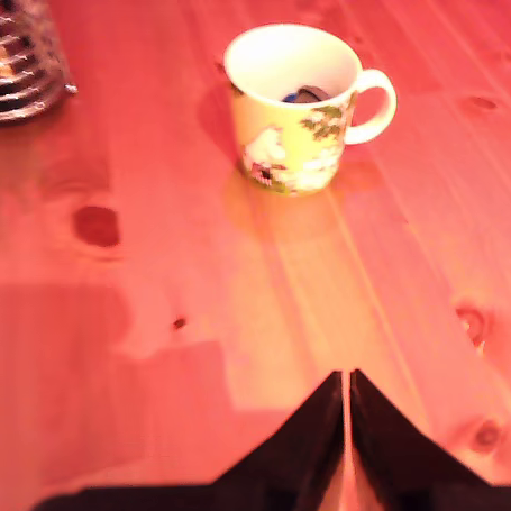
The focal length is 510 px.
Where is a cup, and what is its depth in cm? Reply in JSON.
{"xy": [292, 143], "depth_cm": 30.3}
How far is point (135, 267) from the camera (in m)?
0.304
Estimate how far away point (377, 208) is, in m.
0.351
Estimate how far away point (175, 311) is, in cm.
28.9
